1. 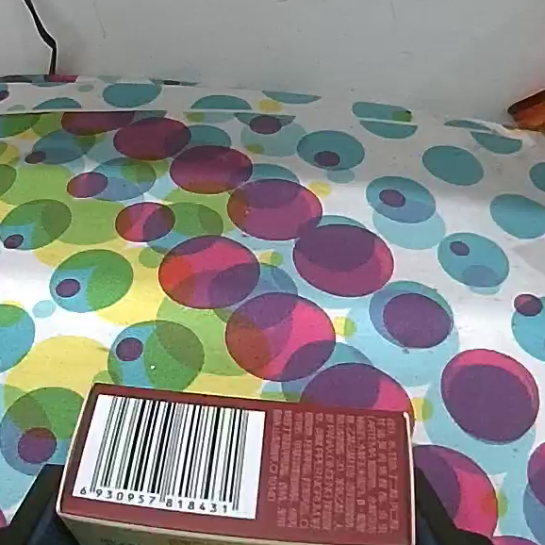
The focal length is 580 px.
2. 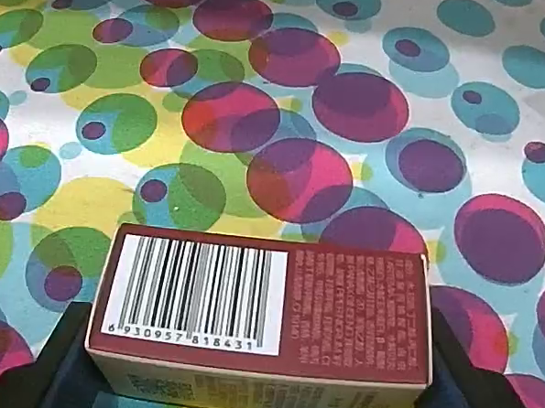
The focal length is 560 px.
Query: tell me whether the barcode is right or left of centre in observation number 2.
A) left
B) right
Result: A)
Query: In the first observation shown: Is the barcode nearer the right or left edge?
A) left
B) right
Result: A)
